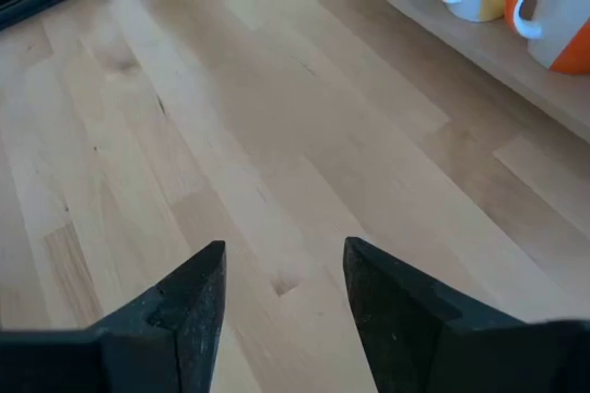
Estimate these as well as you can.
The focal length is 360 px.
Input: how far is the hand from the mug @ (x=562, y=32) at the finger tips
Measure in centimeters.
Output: 31.2 cm
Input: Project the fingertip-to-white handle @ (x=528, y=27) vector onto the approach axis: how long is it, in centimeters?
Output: 21.5 cm
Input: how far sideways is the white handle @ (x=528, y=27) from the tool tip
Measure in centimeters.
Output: 20.9 cm right
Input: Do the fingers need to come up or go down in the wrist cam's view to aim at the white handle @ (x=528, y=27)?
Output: up
